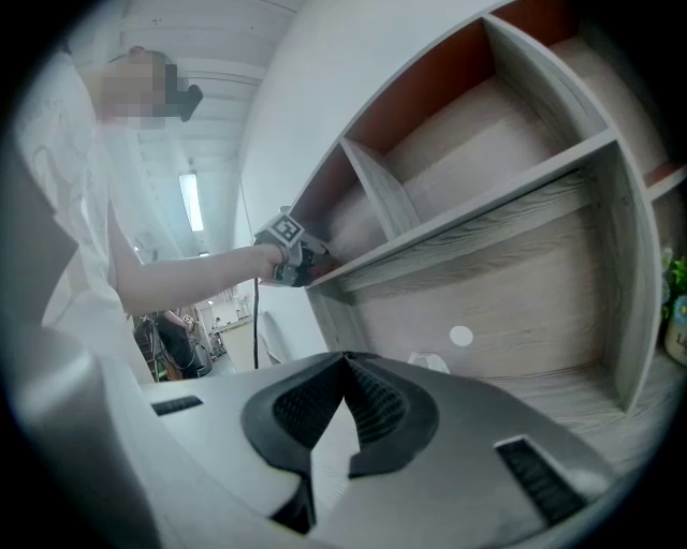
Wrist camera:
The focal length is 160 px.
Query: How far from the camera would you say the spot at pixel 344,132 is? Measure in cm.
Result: About 23.2 centimetres.
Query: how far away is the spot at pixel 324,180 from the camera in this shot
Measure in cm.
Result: About 34.9 centimetres.
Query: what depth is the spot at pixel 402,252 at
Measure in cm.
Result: About 33.9 centimetres.
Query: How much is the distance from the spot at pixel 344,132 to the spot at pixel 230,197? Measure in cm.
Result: About 265.9 centimetres.
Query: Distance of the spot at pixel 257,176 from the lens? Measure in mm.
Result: About 1037 millimetres.
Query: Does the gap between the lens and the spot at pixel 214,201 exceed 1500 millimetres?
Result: Yes.
